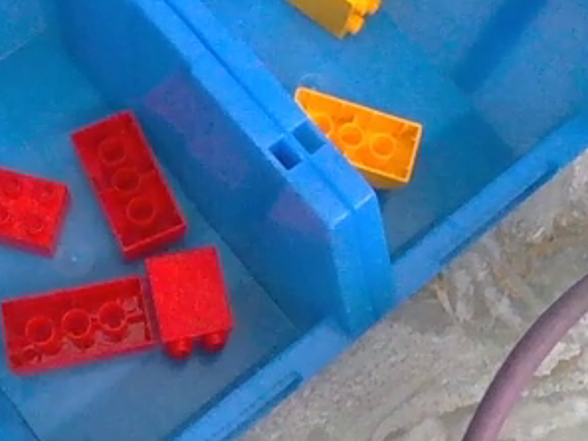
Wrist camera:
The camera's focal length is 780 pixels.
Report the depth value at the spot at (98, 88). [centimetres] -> 39.5 centimetres.
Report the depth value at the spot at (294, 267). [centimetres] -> 32.5 centimetres.
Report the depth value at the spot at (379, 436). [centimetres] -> 36.3 centimetres.
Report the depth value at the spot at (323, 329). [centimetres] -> 31.8 centimetres.
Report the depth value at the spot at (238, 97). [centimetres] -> 28.5 centimetres.
